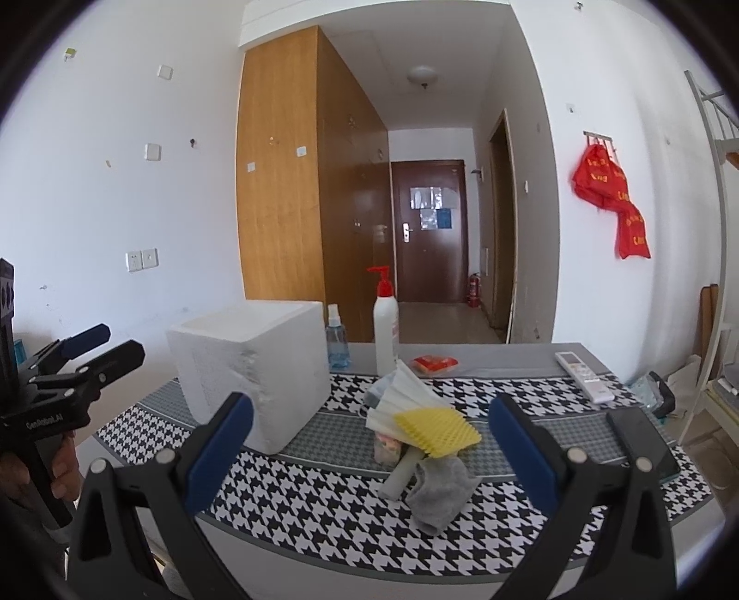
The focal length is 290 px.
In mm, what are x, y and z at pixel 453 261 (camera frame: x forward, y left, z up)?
(3791, -1166, 742)

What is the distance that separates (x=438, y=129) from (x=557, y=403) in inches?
161.04

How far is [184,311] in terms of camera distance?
4.070 ft

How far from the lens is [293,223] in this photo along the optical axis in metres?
1.541

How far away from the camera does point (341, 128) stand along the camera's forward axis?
5.632 ft

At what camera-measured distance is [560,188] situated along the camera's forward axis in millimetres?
1053

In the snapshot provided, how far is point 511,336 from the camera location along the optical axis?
2079 millimetres

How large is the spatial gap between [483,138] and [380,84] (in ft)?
4.332

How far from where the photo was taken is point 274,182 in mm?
1492

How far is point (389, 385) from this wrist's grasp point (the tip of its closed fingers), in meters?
0.221

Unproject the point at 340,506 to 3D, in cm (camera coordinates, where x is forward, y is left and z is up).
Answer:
(24.1, 3.1, -19.8)

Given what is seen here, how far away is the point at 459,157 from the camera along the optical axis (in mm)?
3358

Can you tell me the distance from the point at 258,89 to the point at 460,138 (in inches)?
116.63

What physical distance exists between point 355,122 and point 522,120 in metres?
1.373

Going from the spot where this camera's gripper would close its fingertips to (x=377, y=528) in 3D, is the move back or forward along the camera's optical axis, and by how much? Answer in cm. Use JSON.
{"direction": "forward", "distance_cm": 8.3}

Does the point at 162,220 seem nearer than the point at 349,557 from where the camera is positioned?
No

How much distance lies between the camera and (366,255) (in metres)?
2.521

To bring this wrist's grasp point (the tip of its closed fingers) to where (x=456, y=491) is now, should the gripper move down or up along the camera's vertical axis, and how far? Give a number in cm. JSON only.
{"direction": "down", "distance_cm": 13.2}

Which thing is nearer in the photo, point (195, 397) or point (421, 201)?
point (195, 397)

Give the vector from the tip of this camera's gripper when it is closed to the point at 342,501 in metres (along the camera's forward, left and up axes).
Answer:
(0.120, 0.031, -0.159)

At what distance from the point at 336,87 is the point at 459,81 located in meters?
1.346

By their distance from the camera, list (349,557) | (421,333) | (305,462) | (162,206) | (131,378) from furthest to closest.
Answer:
(421,333) > (162,206) > (131,378) > (305,462) > (349,557)

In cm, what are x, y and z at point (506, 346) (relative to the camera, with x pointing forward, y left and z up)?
(59.7, -31.4, -7.4)

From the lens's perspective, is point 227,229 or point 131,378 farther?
point 227,229

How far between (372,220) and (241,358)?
8.656 ft

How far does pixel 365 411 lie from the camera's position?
1.361 ft

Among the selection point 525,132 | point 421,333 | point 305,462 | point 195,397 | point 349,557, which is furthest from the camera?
point 421,333
